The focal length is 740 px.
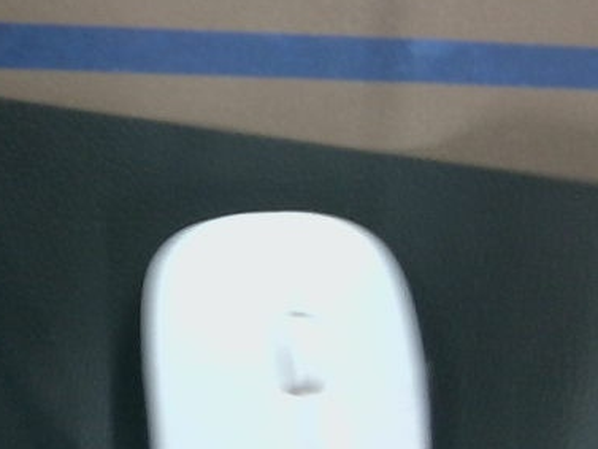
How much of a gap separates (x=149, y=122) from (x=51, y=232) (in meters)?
0.032

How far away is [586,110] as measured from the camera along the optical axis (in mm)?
180

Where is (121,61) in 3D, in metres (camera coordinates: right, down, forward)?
(-0.039, -0.036, 0.160)

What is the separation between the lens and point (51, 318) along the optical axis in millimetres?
160

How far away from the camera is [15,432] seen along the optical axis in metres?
0.162

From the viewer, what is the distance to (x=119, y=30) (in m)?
0.159

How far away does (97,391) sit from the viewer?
0.536 ft

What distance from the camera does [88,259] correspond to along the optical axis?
0.159 metres

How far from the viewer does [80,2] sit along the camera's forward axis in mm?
157

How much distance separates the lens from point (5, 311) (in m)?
0.159

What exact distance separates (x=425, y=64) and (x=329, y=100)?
0.078ft

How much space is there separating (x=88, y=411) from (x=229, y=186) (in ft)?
0.198

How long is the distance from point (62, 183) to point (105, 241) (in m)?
0.016

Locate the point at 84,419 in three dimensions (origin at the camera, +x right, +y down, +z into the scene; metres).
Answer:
(-0.048, 0.044, 0.164)

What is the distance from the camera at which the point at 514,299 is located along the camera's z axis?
6.76 inches

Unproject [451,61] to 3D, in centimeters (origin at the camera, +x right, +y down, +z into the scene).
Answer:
(3.5, -3.8, 17.2)

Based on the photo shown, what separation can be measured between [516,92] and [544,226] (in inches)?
1.26

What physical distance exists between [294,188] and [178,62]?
0.038m
